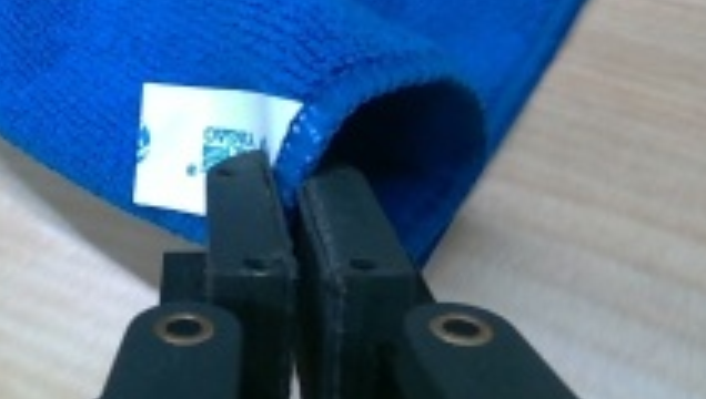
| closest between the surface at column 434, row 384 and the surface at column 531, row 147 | The surface at column 434, row 384. |
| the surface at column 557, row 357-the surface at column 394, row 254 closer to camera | The surface at column 394, row 254. |
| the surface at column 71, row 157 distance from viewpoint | 0.141 m. |
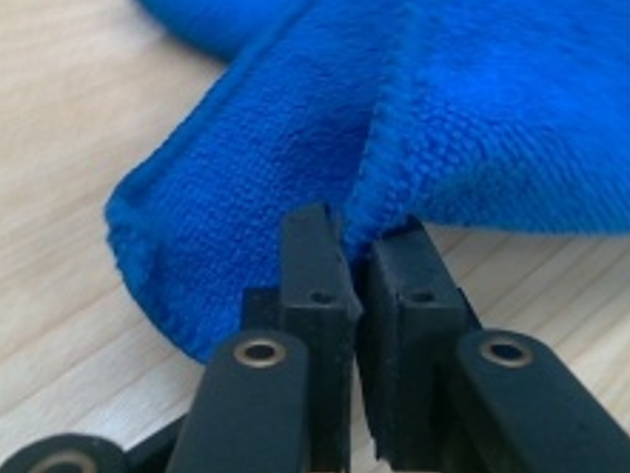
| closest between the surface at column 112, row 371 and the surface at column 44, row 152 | The surface at column 112, row 371. |
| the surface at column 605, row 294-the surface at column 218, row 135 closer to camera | The surface at column 218, row 135. |
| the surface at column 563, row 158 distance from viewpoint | 0.108 m. |
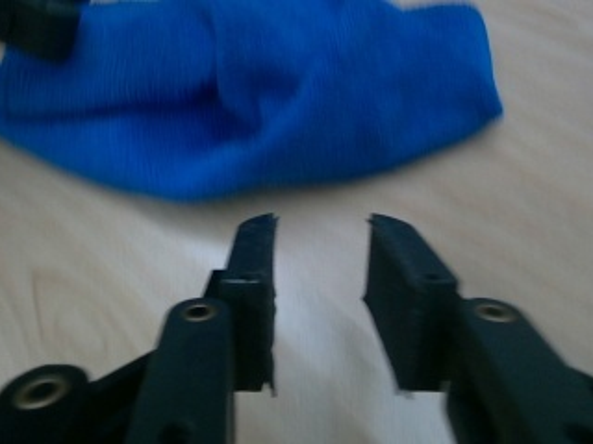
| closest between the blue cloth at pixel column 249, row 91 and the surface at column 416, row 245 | The surface at column 416, row 245. |
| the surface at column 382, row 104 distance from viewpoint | 0.175 m. |
